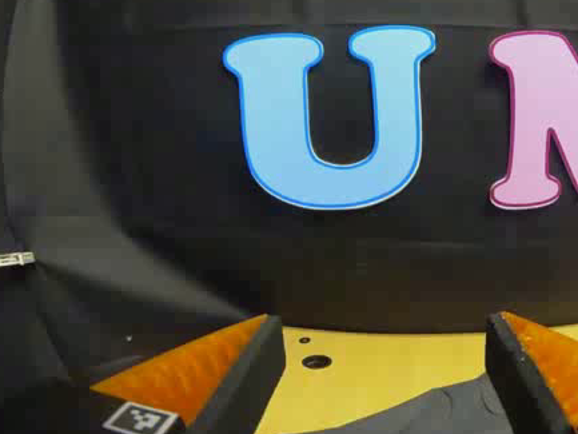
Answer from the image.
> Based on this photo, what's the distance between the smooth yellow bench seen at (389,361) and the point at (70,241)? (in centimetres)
Roughly 64.5 centimetres.
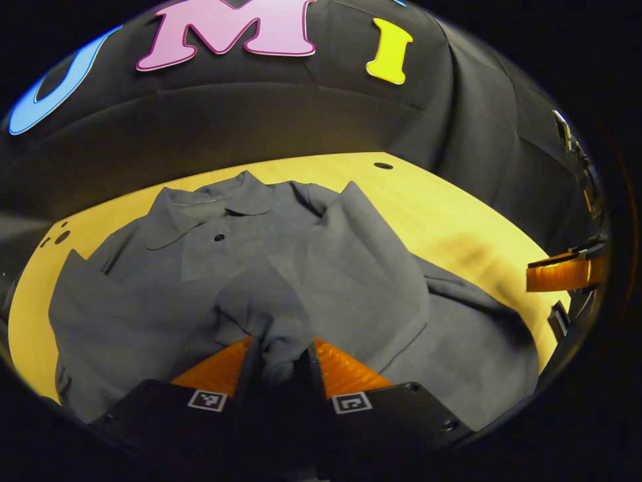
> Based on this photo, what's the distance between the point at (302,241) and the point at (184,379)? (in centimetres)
Roughly 19.9 centimetres.
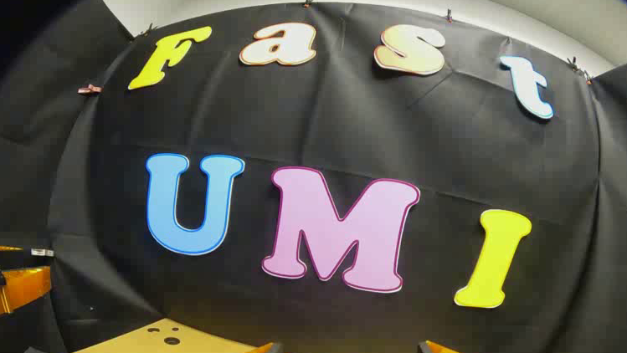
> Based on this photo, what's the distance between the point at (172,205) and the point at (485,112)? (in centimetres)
Roughly 88.8 centimetres.
